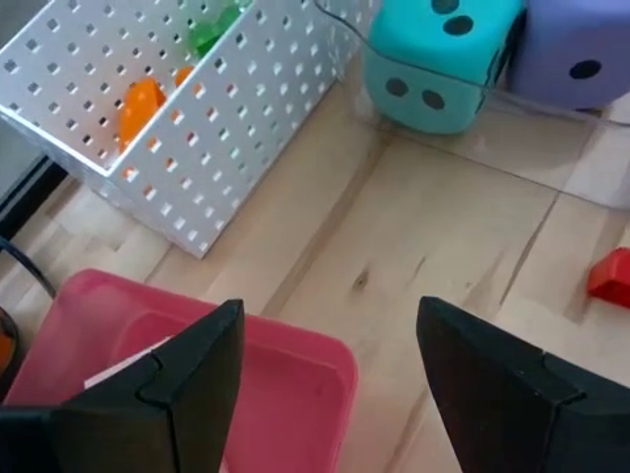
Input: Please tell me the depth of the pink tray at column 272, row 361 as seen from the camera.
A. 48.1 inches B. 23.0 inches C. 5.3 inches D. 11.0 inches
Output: D
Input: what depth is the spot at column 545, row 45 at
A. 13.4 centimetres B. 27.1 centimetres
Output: B
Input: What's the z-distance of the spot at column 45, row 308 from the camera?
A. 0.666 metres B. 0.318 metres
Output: B
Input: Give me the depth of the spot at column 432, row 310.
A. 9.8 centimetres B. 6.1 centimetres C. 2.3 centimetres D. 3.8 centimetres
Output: A
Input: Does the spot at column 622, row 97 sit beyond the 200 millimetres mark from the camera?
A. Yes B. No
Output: A
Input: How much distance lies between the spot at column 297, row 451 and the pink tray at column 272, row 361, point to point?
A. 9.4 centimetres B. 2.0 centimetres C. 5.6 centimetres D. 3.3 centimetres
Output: C
